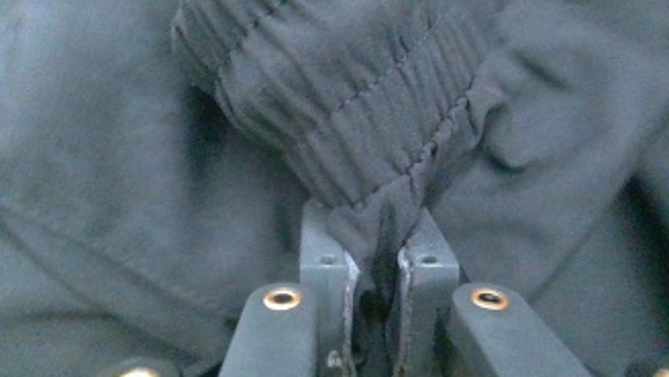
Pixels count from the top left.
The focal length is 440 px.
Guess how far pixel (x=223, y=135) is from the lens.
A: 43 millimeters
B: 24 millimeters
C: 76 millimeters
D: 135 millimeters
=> D
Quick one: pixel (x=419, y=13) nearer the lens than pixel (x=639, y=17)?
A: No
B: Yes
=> B
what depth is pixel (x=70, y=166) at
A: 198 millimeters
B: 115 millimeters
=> B
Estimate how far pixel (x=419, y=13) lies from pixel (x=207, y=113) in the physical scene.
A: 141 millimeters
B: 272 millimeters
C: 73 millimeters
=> C
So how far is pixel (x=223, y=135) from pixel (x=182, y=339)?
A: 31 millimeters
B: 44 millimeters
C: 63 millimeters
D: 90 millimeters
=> C
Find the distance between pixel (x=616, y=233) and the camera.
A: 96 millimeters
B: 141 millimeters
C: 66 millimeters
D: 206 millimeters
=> B
